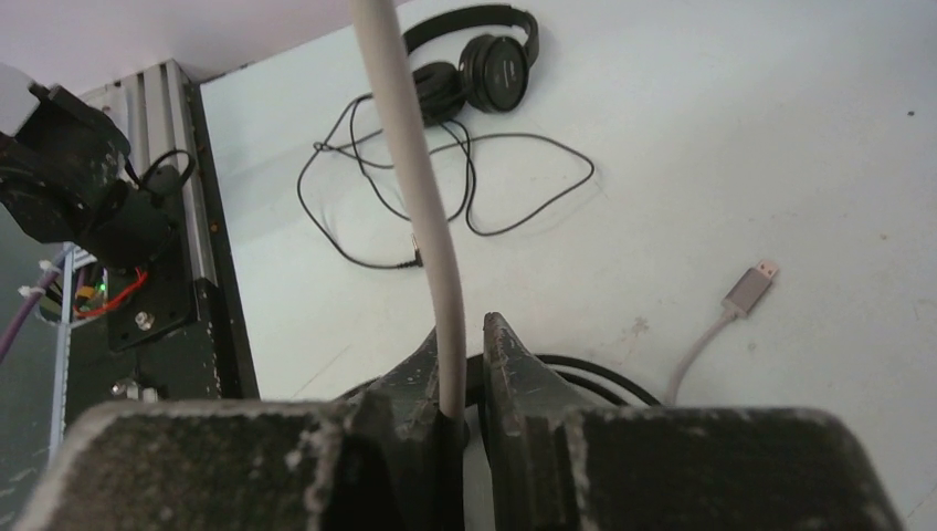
To nest the black rail at (234, 321) onto the small thin black headphones at (487, 61), which horizontal direction must the black rail at (234, 321) move as the camera sees it: left or right?
Right.
If you stood facing the lens, would the black rail at (234, 321) be on your right compared to the small thin black headphones at (487, 61)?
Yes.
If the image is revealed gradually from the bottom up, which of the small thin black headphones at (487, 61) or the black rail at (234, 321) appears first?
The black rail.
